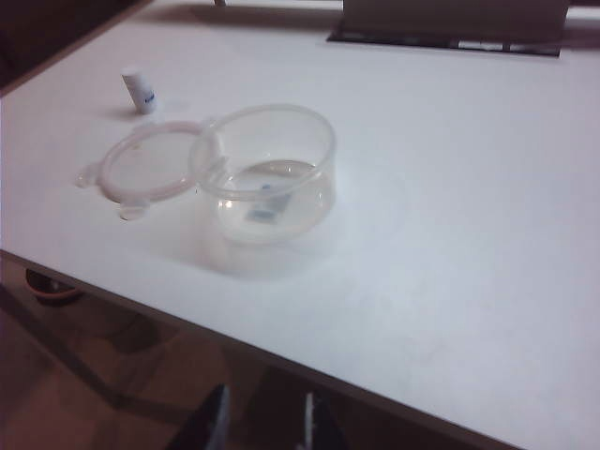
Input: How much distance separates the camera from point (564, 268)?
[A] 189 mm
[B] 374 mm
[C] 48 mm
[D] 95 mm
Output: [B]
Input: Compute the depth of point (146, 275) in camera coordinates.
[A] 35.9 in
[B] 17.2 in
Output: [B]
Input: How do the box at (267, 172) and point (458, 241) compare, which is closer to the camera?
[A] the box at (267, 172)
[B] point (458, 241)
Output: [B]
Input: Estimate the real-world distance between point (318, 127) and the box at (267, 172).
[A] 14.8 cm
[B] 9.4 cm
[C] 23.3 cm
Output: [B]
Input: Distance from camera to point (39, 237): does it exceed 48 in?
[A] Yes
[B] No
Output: [B]
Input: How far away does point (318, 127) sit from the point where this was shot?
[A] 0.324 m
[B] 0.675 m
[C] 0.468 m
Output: [C]
